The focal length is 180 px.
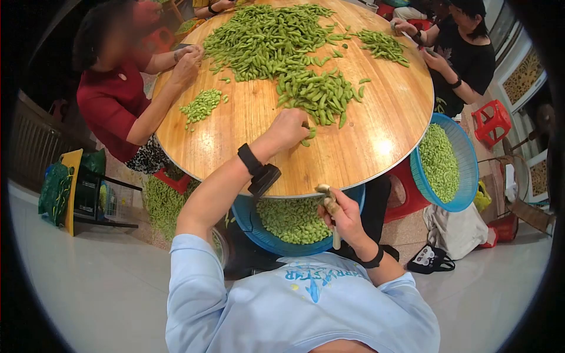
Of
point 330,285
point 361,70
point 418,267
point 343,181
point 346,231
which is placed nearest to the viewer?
point 330,285

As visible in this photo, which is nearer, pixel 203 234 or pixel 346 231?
pixel 203 234

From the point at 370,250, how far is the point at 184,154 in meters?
0.519

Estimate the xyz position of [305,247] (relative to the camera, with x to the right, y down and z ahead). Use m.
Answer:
(0.060, 0.230, 0.507)

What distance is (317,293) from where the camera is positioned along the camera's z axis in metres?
0.231

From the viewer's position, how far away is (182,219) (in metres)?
0.266

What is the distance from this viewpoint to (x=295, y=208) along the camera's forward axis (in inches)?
22.87

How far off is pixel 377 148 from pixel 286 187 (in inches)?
9.50

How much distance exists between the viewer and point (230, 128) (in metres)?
0.458

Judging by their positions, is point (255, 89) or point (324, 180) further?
point (255, 89)

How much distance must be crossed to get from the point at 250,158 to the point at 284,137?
2.84 inches

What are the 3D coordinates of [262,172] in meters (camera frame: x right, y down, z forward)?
(-0.041, 0.003, 0.327)

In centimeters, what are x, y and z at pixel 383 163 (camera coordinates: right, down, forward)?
(23.6, -1.5, 39.2)

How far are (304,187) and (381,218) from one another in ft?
1.129

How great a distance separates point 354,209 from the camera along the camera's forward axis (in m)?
0.311

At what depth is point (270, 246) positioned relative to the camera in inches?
18.97

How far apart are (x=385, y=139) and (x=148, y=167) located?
98.2 cm

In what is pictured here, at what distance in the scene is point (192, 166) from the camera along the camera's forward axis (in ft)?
1.440

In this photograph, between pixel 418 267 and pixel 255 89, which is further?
pixel 418 267

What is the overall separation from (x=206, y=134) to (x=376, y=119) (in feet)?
1.511

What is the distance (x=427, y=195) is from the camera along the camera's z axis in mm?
500

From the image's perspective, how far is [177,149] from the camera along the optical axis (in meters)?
0.460

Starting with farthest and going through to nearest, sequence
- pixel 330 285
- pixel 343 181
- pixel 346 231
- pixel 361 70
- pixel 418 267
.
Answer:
1. pixel 418 267
2. pixel 361 70
3. pixel 343 181
4. pixel 346 231
5. pixel 330 285
